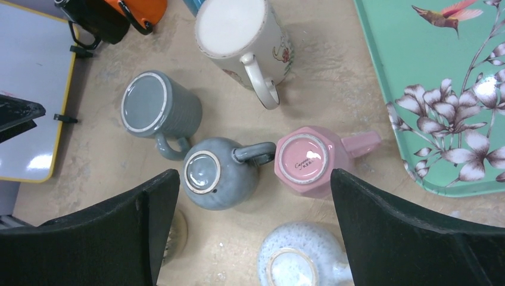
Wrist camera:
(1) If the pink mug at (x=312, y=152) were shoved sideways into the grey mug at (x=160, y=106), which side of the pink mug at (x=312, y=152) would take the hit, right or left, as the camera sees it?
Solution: left
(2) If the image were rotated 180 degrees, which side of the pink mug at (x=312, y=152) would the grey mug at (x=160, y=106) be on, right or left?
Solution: right
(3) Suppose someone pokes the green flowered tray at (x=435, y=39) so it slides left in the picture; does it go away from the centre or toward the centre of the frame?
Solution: toward the centre
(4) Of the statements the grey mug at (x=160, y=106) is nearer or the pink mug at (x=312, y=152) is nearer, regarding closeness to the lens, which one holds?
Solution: the pink mug is nearer
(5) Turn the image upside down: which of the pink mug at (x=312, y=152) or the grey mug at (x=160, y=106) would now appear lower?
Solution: the grey mug
